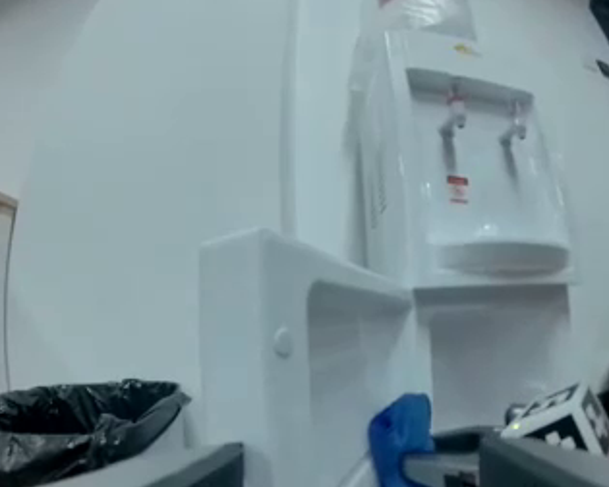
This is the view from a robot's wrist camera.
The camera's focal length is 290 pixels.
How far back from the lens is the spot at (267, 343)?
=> It's about 9 centimeters away.
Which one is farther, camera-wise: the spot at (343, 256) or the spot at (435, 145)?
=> The farther one is the spot at (343, 256).
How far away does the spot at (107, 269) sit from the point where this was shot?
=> Roughly 42 centimeters.
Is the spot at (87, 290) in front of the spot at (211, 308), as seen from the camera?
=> No.
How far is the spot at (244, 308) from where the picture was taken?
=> Around 10 centimeters.
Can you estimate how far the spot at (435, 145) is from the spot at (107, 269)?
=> They're about 53 centimeters apart.
